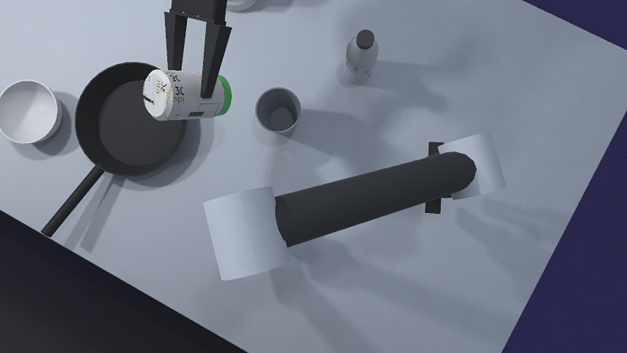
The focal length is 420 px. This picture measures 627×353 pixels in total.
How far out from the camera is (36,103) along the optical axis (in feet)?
2.961

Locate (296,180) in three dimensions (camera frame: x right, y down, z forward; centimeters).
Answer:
(-3.7, 0.9, 88.1)

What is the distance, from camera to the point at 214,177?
2.909 feet

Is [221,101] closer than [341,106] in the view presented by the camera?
Yes

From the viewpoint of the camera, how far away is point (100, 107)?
898 mm

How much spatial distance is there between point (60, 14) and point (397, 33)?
2.448 feet

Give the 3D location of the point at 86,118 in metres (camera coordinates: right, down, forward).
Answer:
(-0.483, -0.124, 0.875)

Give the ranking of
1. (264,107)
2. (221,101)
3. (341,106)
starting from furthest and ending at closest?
1. (341,106)
2. (264,107)
3. (221,101)

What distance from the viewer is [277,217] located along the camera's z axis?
328mm

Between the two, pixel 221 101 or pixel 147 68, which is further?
pixel 147 68

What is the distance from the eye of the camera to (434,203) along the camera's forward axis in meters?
0.666

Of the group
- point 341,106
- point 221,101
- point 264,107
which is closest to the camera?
point 221,101

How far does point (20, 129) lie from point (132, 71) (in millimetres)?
276

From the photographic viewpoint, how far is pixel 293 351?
0.859 meters

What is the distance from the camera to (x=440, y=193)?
423 mm

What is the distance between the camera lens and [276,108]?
34.75 inches

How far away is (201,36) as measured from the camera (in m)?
0.907

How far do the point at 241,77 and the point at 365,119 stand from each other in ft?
0.927

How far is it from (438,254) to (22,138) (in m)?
0.909

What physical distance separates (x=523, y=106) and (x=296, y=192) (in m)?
0.708

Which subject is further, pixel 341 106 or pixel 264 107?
pixel 341 106

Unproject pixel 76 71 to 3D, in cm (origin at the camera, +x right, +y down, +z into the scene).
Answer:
(-52.4, -23.1, 91.0)

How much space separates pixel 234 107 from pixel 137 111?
0.691ft
